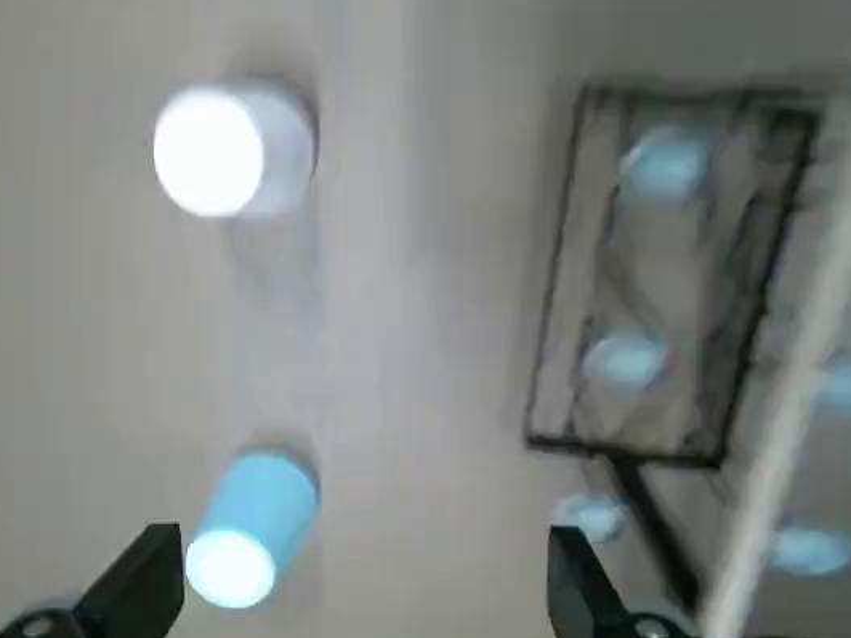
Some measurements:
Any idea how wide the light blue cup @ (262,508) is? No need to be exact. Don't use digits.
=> seven centimetres
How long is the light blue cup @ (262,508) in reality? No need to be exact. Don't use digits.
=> eleven centimetres
